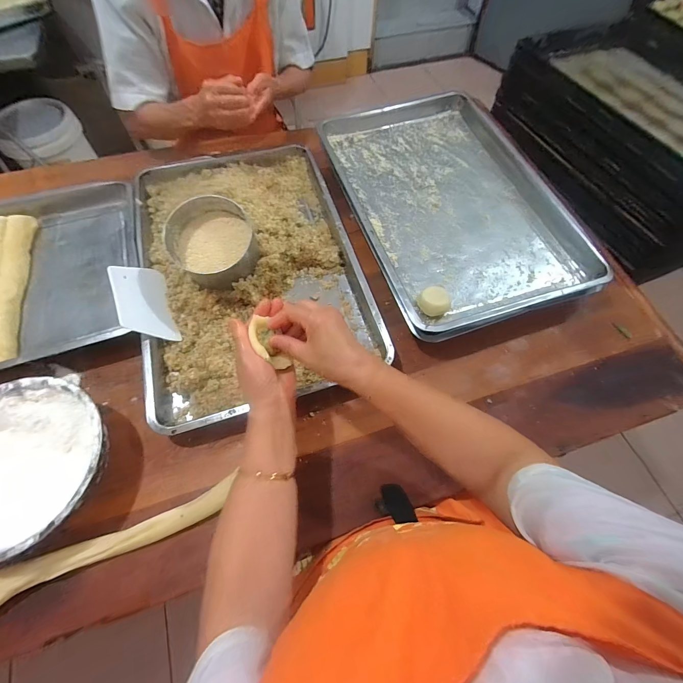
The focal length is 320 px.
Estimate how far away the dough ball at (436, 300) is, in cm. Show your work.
Opposite edges: (416, 302), (451, 302)
Physical size: about 6.1 cm
Apparent size = 451 - 416 = 35 px
Distance from the camera = focal length * physical size / apparent size = 320 * 6.1 / 35 = 55.8 cm
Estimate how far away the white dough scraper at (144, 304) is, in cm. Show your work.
Opposite edges: (108, 267), (181, 340)
Physical size: about 17.8 cm
Apparent size = sqrt((181 - 108)^2 + (340 - 267)^2) = 103 px
Distance from the camera = focal length * physical size / apparent size = 320 * 17.8 / 103 = 55.3 cm
